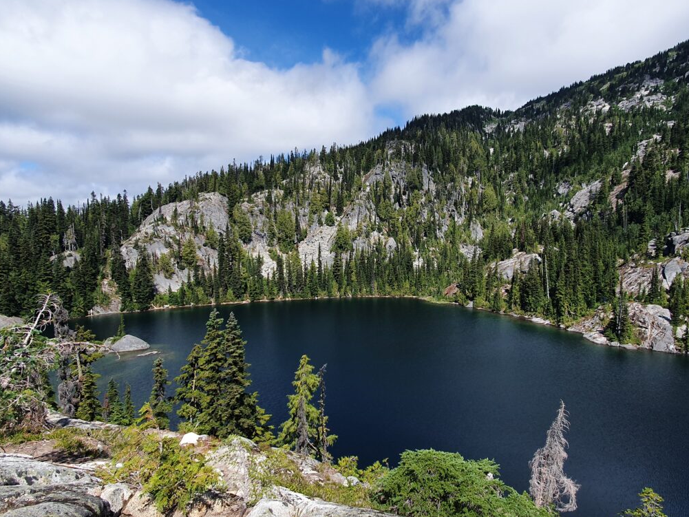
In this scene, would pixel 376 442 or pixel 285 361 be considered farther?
pixel 285 361

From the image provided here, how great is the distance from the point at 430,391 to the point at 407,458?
41.0 metres

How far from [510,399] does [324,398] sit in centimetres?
2295

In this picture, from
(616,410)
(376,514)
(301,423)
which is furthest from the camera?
(616,410)

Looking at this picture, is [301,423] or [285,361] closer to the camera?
[301,423]

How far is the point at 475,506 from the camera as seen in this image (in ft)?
42.5

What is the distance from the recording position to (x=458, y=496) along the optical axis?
1272 centimetres

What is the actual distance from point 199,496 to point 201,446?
3.78 metres

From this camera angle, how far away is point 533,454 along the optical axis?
36.7 meters

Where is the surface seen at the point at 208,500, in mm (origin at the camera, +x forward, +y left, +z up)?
(9981, 3420, -6175)

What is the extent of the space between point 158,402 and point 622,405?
52063 mm

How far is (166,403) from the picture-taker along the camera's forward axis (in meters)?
37.9

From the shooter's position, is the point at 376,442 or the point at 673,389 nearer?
the point at 376,442

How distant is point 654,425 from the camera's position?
42.5 meters

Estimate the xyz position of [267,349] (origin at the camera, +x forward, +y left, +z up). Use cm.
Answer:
(7507, 1418, -1756)

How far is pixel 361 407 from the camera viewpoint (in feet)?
156

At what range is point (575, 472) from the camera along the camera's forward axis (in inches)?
1333

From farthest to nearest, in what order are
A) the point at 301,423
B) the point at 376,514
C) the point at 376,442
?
the point at 376,442 > the point at 301,423 > the point at 376,514

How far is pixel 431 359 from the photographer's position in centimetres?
6834

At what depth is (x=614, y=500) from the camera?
30.3 meters

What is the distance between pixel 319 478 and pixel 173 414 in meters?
40.4

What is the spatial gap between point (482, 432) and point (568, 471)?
27.4ft

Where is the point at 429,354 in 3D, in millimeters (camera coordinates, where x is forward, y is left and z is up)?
(71529, -15136, -17693)
